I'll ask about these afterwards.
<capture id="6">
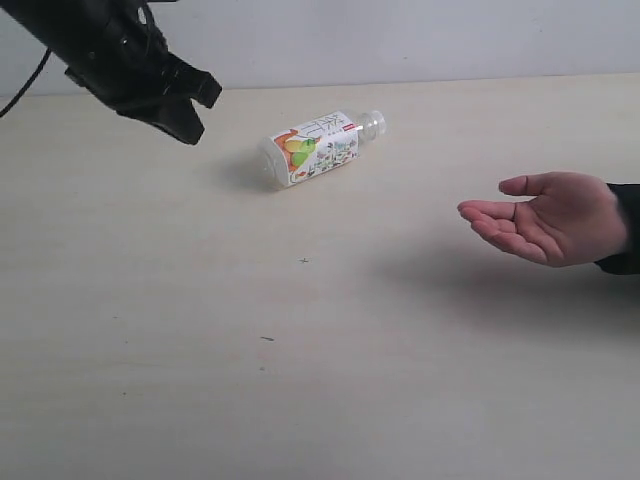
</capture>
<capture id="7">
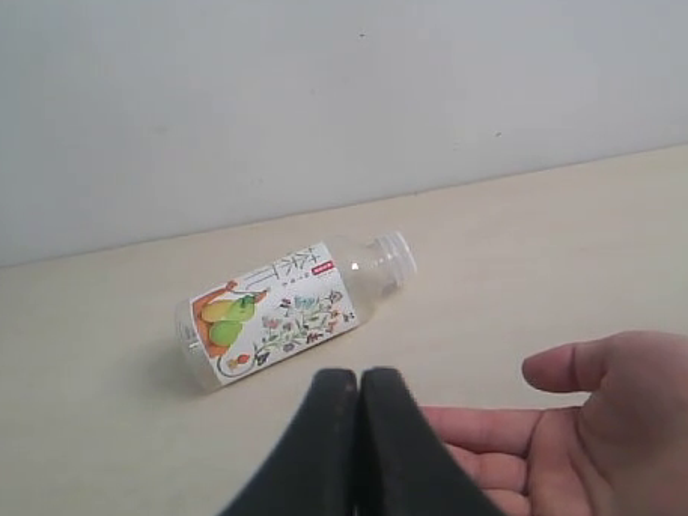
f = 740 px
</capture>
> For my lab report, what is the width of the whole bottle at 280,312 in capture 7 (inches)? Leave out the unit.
2.5
